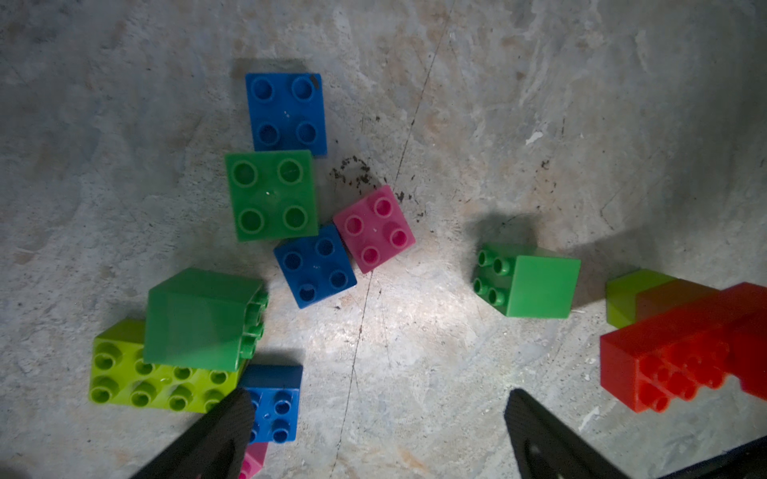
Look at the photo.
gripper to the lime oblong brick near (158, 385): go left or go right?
That's left.

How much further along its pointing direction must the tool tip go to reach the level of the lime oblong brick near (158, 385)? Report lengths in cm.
2.6 cm or so.

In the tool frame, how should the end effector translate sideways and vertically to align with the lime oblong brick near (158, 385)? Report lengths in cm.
The gripper should go 10.8 cm to the left and 3.0 cm down.

